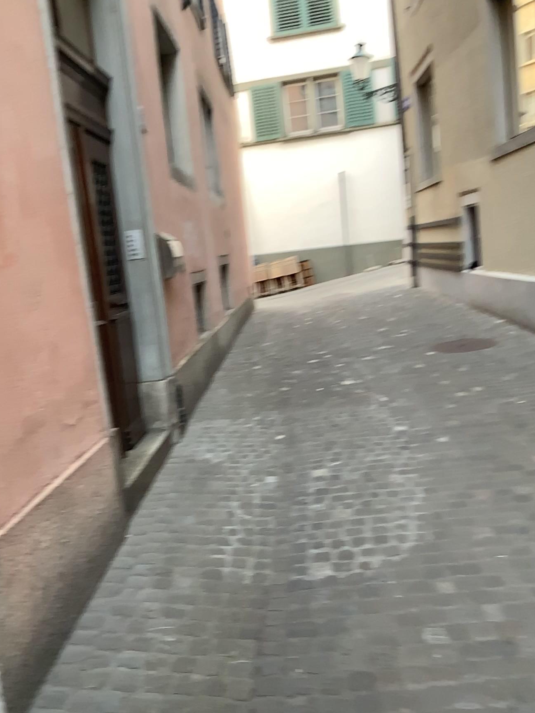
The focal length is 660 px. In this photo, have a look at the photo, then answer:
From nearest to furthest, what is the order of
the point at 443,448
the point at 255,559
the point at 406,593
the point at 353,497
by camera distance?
the point at 406,593
the point at 255,559
the point at 353,497
the point at 443,448

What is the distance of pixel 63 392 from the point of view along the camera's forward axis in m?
2.63

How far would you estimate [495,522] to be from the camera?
310 cm

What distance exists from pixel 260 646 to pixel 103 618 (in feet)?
2.07

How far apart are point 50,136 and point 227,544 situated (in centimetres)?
198

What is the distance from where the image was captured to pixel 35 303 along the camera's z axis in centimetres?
246

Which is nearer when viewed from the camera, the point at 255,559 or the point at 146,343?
the point at 255,559

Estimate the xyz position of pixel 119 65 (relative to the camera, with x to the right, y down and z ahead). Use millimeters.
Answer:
(-922, -1808, 4110)

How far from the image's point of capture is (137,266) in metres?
4.27

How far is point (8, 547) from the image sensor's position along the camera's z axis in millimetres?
2058

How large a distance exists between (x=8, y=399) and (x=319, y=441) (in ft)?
8.82

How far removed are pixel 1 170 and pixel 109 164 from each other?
189 centimetres

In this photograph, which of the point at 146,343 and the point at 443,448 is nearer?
the point at 443,448

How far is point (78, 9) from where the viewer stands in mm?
4137

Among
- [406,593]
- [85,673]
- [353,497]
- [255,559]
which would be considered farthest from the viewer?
[353,497]

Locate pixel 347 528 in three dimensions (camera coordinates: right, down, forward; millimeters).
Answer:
(390, 839, 3228)

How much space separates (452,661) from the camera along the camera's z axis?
2213mm

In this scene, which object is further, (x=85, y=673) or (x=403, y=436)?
(x=403, y=436)

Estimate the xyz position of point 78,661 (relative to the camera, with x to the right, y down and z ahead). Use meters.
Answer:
(-0.66, 1.07, 2.32)

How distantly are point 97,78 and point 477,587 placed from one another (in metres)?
3.41

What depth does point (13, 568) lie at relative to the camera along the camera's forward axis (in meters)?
2.09

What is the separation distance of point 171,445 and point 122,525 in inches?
49.2

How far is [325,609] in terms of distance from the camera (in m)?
2.59
